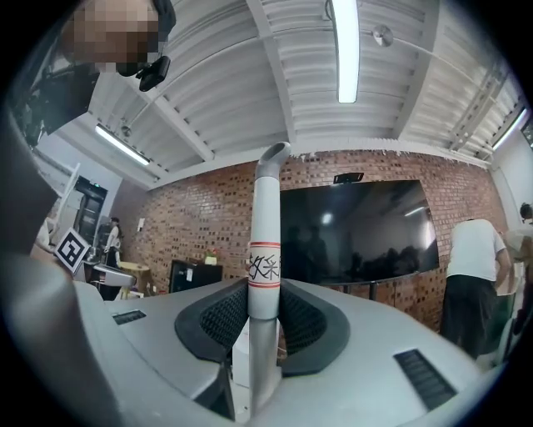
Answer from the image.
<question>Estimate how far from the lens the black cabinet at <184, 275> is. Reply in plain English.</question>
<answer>I'd estimate 100.1 centimeters.</answer>
